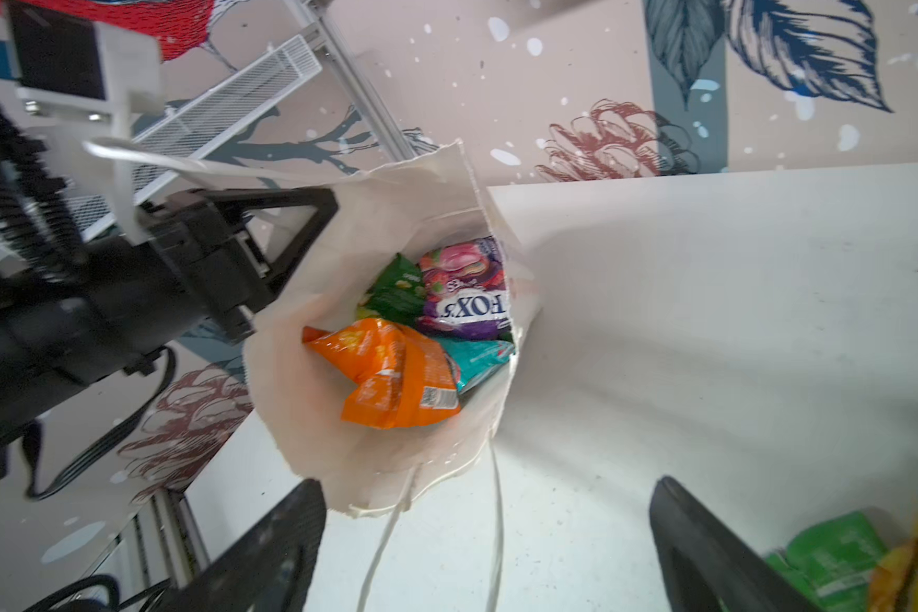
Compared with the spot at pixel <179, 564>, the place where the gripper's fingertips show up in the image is higher.
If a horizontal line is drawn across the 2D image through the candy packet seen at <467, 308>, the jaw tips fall below it.
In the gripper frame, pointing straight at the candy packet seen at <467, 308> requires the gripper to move down.
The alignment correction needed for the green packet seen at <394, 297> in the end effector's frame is 105 mm left and 87 mm down.
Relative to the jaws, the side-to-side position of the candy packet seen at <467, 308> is 24 mm left.
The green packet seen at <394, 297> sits 313 mm from the gripper's fingertips.
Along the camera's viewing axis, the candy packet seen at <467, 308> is 377 mm out.
